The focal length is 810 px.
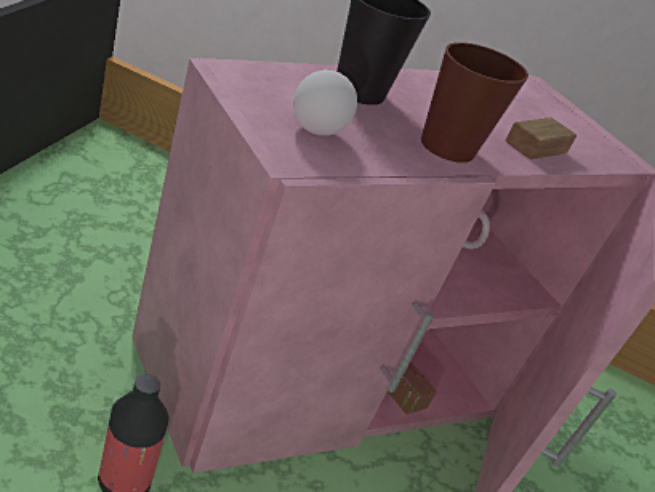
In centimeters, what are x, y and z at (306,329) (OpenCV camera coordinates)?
(-2.5, 9.7, 93.2)

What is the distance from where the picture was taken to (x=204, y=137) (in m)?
0.92

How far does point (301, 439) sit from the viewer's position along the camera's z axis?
108.2 cm

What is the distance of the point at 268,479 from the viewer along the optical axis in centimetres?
105.7

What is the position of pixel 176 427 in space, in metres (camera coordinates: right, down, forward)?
(-0.199, 0.240, 1.037)

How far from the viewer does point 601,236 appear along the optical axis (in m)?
1.11

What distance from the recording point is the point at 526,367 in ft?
4.08

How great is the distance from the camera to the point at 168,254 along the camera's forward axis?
1.03 metres

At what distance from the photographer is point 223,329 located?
0.89 meters

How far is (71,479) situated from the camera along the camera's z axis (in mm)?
956

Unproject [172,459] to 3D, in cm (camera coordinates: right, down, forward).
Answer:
(-20.5, 28.2, 103.3)

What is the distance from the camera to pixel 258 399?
0.98 metres
